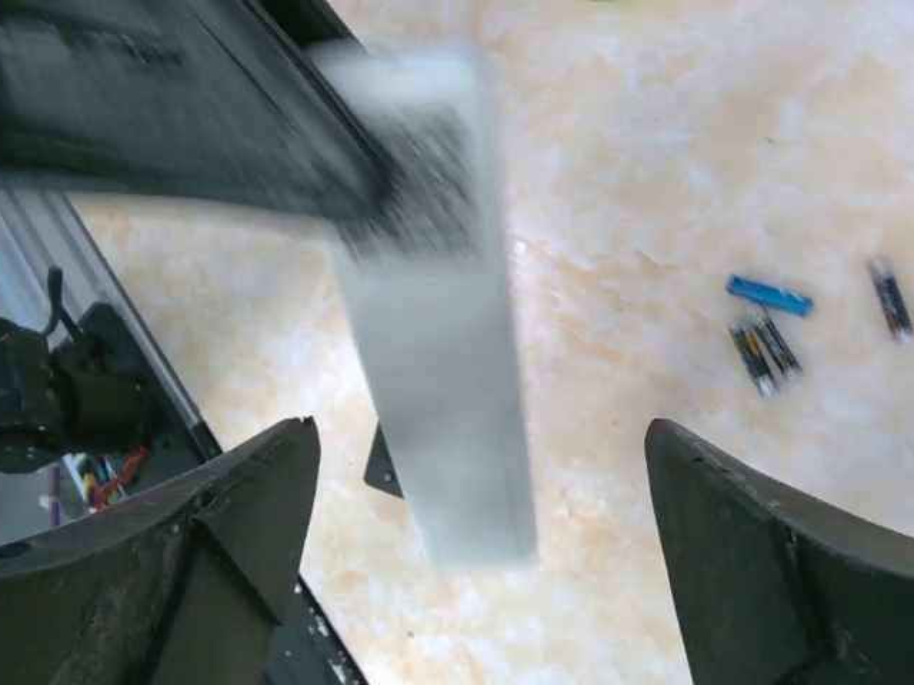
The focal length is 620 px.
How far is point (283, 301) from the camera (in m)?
0.450
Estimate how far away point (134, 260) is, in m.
0.514
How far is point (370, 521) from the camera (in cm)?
40.1
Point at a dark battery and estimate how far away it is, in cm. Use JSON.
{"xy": [896, 313], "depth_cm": 30.0}
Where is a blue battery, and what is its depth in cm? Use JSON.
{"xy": [769, 296], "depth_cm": 32.3}
